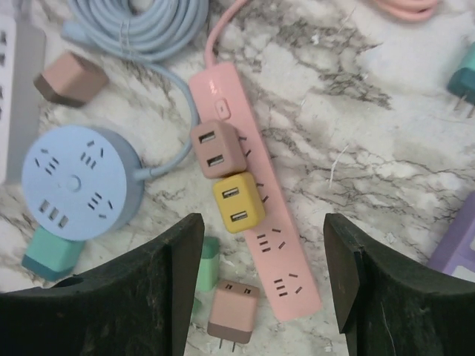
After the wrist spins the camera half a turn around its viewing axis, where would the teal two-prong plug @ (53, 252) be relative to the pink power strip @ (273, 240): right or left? right
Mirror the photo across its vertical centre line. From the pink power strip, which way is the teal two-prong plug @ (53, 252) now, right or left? right
